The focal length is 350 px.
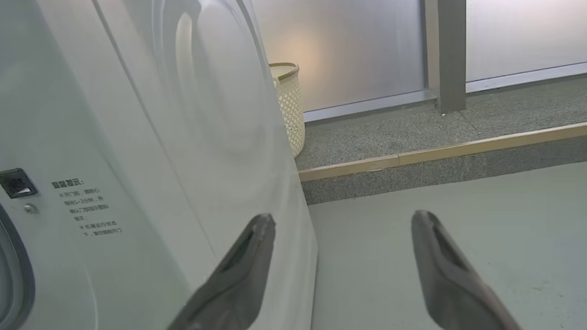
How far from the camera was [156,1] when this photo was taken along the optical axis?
318 mm

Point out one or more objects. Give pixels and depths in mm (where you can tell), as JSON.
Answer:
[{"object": "raised floor ledge", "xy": [528, 146], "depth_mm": 929}, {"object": "pale wicker bin", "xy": [288, 104]}]

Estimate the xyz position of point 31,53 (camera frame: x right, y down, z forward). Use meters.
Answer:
(-0.153, -0.066, 0.223)

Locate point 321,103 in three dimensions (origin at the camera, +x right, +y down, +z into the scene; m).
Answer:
(0.104, -0.231, 1.306)

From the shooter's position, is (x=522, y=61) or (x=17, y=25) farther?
(x=522, y=61)

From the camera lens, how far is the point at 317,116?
128.6cm

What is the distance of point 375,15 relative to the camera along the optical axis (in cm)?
113.7

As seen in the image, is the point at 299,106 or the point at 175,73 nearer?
the point at 175,73

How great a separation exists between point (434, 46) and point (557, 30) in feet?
1.517

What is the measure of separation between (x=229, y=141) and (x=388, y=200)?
70.2 cm

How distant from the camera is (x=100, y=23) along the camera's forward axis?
252 millimetres

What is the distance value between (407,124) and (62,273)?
3.363 ft

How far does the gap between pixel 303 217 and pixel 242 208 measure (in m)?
0.341

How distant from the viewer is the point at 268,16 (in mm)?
1174

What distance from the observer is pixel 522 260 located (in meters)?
0.698

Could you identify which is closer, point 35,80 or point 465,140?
point 35,80

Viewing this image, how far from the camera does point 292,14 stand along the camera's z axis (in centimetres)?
116.5

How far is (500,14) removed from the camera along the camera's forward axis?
1.089 metres
